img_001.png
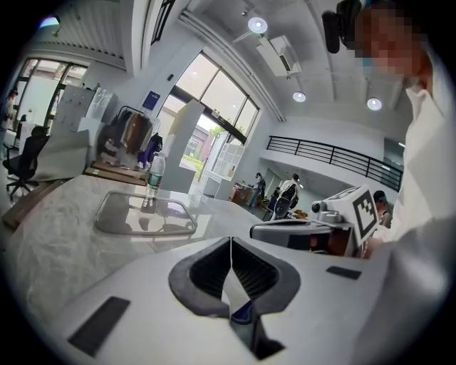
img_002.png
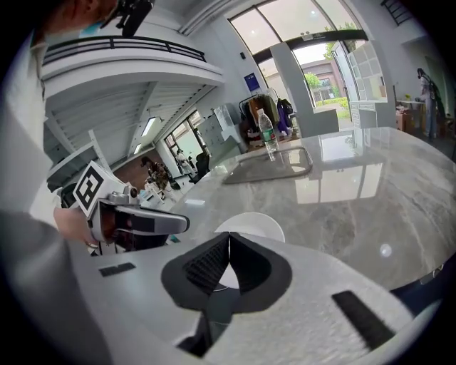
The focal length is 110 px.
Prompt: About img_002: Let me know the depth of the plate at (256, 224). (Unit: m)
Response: 0.21

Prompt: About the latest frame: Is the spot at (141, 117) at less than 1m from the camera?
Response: no

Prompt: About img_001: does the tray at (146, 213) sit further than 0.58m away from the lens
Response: no

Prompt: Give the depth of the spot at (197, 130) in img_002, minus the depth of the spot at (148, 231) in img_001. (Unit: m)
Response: 3.91

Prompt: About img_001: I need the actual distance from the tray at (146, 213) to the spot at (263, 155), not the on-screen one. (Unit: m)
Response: 5.26

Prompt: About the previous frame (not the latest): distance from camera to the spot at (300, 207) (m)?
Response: 6.01

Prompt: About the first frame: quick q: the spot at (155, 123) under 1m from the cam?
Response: no

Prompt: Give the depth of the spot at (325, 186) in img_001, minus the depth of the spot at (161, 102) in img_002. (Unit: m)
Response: 2.06

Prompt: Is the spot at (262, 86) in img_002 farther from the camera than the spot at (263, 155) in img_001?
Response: no

